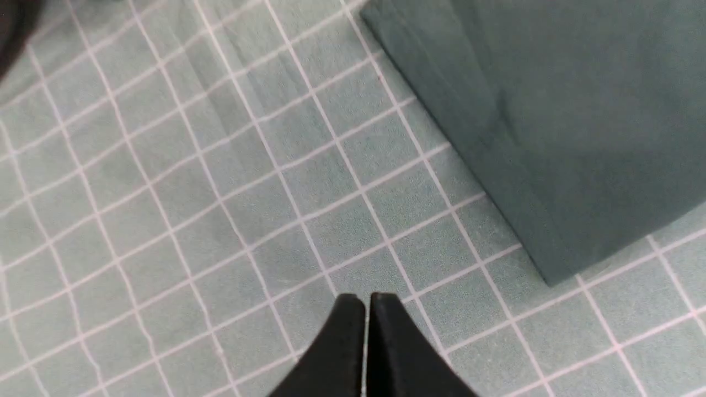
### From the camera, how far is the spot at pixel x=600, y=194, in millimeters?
The camera sees the spot at pixel x=600, y=194 at a depth of 304 millimeters.

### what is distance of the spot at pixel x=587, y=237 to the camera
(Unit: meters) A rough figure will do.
Measured from the camera, the spot at pixel x=587, y=237 is 0.30 meters away.

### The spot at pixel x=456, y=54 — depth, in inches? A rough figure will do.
From the lens, the spot at pixel x=456, y=54 is about 13 inches away.

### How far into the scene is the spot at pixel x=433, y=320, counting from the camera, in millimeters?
Relative to the camera, the spot at pixel x=433, y=320 sits at a depth of 321 millimeters.

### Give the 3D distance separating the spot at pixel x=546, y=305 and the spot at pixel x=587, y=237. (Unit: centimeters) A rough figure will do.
The distance separating the spot at pixel x=546, y=305 and the spot at pixel x=587, y=237 is roughly 5 centimeters.

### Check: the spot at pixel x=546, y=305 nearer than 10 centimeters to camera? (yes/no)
No.

